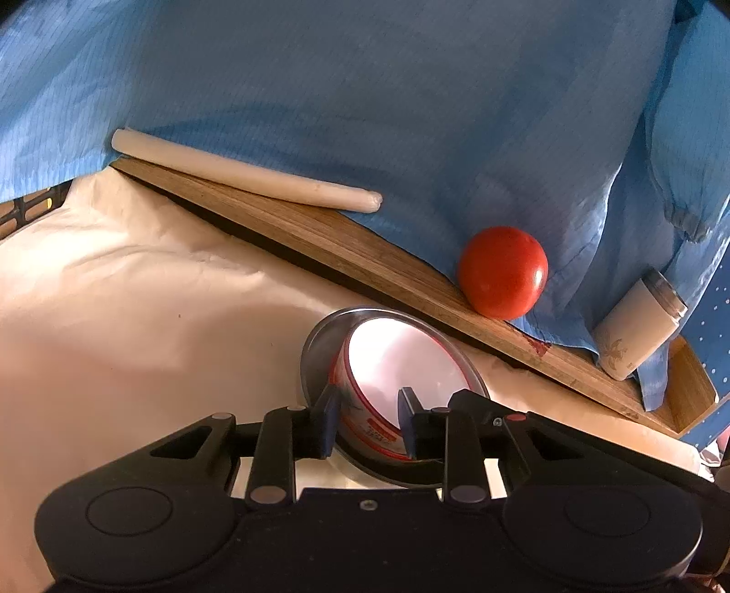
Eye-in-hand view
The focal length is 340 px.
* **distance from camera to the grey metal bowl at (320, 351) (centimetres):** 17.7
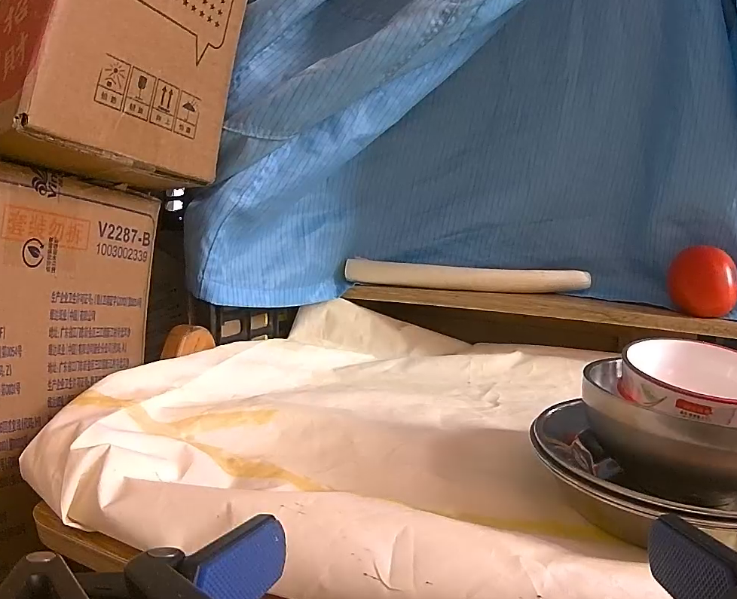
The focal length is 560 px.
* **distance from camera to the spot at pixel (444, 383) (centimetres):** 43.5
